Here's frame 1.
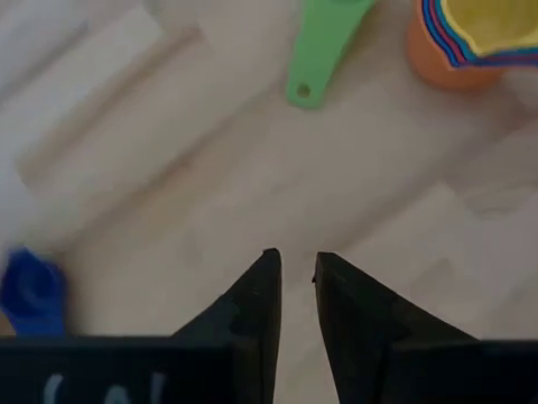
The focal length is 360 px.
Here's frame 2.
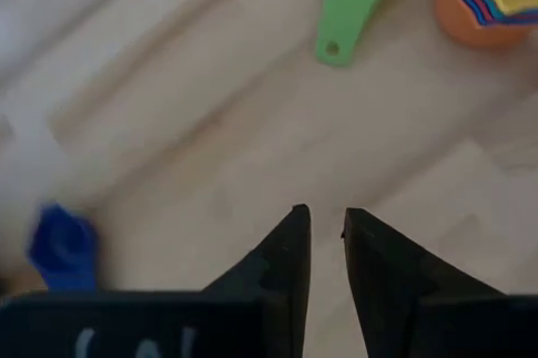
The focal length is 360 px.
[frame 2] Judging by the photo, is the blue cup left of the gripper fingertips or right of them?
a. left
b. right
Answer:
a
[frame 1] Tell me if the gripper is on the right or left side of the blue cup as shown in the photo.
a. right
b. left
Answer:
a
